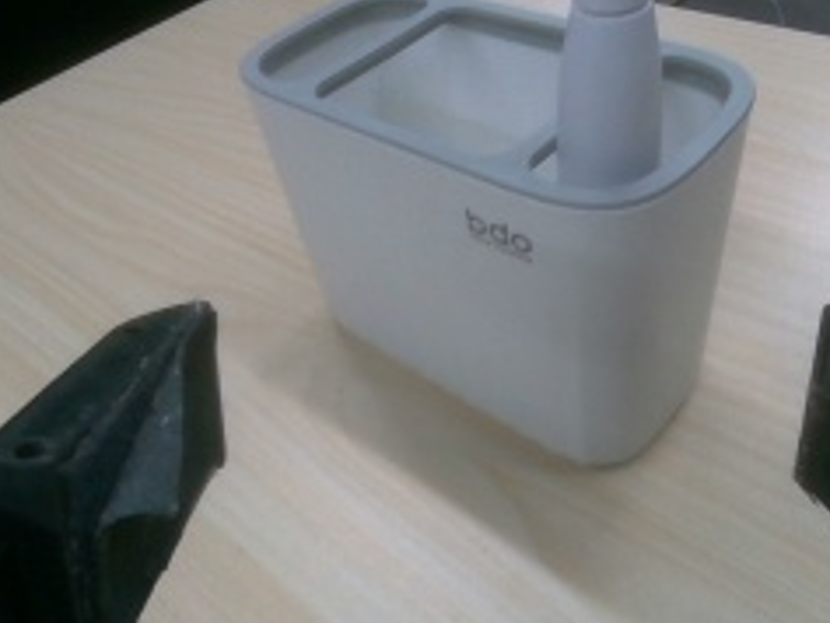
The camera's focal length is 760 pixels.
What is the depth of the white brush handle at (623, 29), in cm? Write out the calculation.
True size ≈ 1.7 cm
Edge pixels: (569, 29), (656, 29)
Size in pixels = 656 - 569 = 87 px
Depth = focal length * true size / size in pixels = 760 * 1.7 / 87 = 14.9 cm
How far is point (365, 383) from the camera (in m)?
0.284
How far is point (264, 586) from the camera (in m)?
0.233
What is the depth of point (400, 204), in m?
0.212
